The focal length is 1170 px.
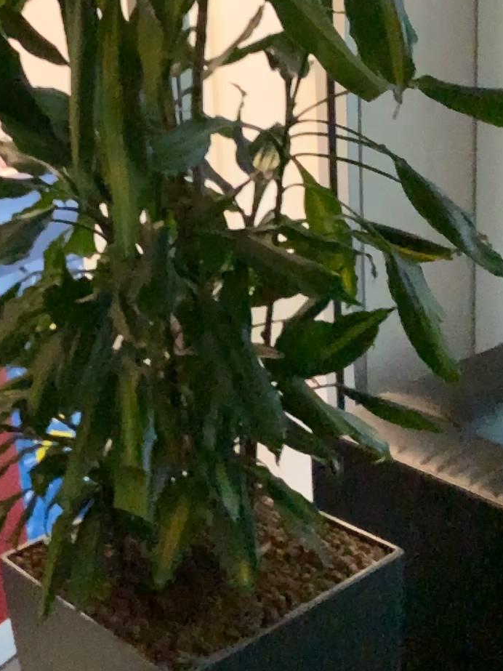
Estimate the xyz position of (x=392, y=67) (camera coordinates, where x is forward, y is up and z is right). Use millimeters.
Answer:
(997, 228, 119)

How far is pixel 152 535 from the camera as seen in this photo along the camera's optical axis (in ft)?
4.45

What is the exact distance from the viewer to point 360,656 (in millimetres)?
1555

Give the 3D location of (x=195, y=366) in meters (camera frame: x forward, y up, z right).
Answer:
(1.18, -0.03, -0.06)

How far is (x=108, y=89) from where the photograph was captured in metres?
1.05

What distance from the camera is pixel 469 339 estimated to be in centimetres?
268

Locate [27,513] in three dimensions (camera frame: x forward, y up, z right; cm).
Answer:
(144, -22, -28)

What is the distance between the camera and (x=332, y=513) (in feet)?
6.44

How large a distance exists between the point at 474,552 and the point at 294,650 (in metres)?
0.58

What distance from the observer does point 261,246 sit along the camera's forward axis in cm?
128

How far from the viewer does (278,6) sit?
3.69ft

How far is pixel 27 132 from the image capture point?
1259 mm

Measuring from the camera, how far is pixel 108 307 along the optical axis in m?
1.16
